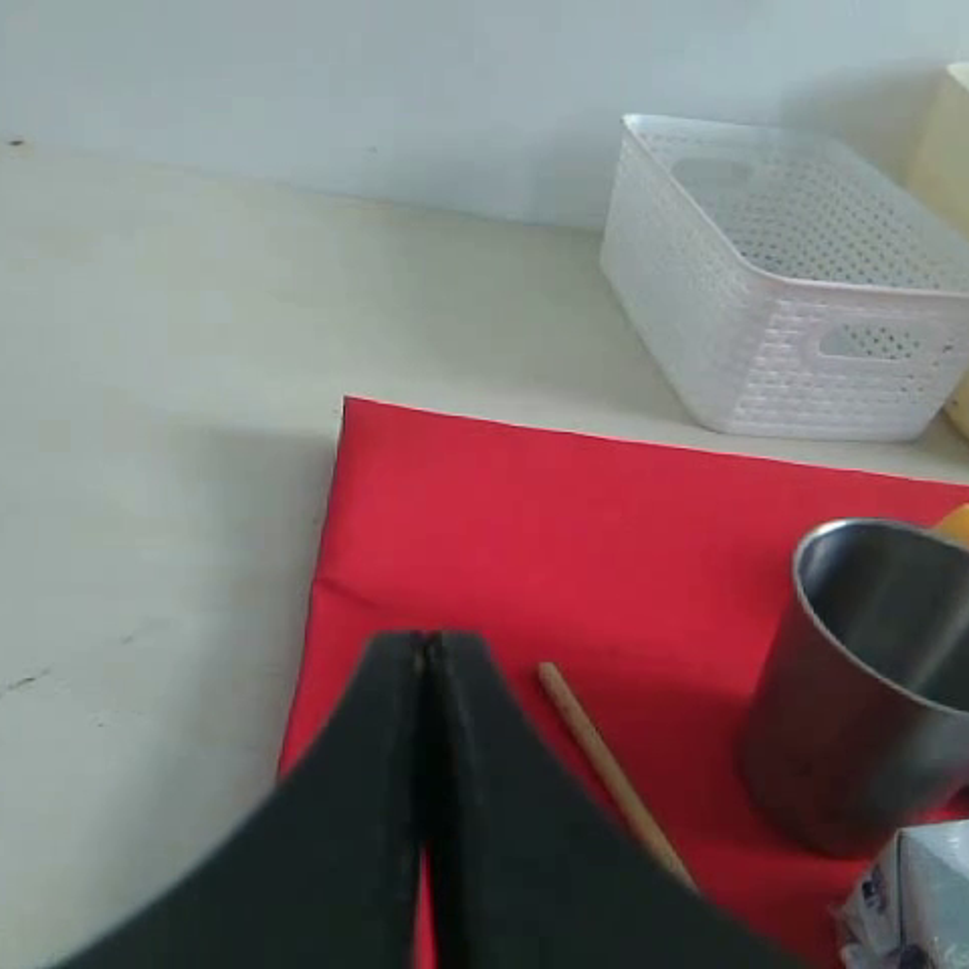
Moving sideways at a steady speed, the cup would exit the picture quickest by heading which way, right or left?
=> Right
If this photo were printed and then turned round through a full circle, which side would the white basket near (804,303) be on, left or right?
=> Right
